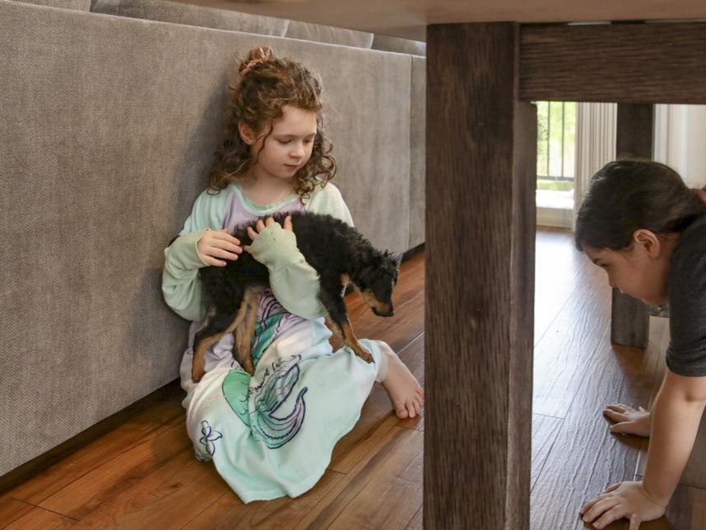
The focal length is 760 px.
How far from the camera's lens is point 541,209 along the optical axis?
3500mm

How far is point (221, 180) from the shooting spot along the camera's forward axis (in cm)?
148

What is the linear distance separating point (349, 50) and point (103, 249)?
107 centimetres

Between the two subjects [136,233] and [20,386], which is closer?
[20,386]

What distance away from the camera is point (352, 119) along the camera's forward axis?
214 cm

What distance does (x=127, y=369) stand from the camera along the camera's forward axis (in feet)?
4.50

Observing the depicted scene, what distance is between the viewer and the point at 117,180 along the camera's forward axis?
51.1 inches

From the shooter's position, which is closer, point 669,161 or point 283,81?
point 283,81

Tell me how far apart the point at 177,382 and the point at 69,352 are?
42 centimetres

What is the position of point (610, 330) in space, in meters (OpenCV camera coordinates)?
(0.66, 0.17, 1.95)

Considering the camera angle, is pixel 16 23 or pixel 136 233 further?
pixel 136 233

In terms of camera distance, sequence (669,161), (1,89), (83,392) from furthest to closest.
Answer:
(669,161), (83,392), (1,89)

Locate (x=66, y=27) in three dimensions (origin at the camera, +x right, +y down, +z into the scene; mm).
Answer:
(-439, -363, 1162)

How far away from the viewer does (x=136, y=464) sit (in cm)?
129

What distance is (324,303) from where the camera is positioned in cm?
141

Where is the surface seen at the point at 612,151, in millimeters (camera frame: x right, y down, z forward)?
(1113, -484, 3279)

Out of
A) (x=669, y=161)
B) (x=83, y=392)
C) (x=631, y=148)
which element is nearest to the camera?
(x=83, y=392)

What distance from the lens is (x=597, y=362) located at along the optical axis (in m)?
1.74

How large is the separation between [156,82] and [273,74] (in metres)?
0.22

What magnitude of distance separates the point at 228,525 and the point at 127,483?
0.72 feet

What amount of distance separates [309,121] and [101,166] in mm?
407

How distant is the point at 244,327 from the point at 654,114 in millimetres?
1007

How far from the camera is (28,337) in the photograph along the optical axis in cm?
115
